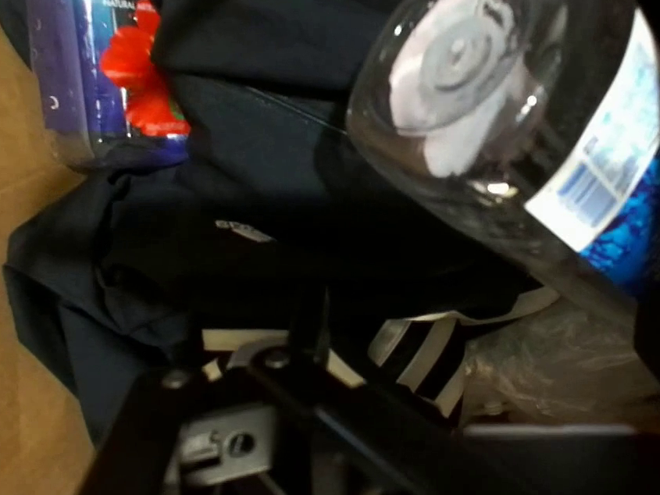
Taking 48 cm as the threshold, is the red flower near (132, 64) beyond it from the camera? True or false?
False
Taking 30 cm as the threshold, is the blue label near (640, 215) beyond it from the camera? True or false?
False
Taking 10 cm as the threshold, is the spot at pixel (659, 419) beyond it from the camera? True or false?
True
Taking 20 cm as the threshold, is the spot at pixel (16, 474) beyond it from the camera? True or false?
True
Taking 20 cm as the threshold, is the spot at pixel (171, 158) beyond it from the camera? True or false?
True
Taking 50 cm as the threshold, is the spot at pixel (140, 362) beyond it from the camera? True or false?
False
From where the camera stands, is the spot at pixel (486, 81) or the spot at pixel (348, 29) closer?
The spot at pixel (486, 81)
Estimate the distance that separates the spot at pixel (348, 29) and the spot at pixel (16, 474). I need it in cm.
Roughly 24.2 cm
